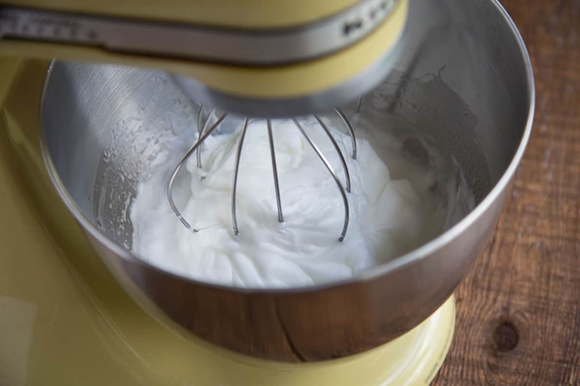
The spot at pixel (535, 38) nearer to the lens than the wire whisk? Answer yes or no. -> No
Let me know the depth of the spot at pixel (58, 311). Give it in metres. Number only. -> 0.503
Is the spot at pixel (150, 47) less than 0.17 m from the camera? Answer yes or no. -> No
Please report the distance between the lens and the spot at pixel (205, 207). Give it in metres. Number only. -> 0.556
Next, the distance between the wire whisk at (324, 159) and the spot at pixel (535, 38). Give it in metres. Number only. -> 0.291
